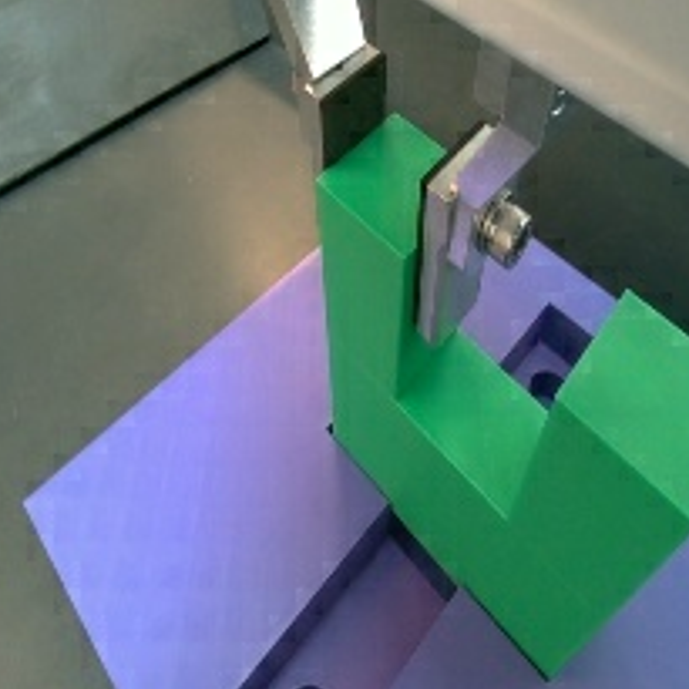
From where the camera is, is the point at [183, 300] the more distant one compared to the point at [425, 58]? Return a boolean.
Answer:
False
Is the point at [673, 290] nearer to the point the photo was taken from than the point at [586, 462]? Return a boolean.
Answer:
False
does the point at [341, 364] sit further than 11 inches away from the lens
Return a boolean.
Answer:
False
Tell which is farther away: the point at [613, 465] or the point at [529, 683].
Answer:
point at [529, 683]
Can you measure the point at [341, 364] to the point at [586, 462]? Measure in inches. Digits only.
Answer:
3.4
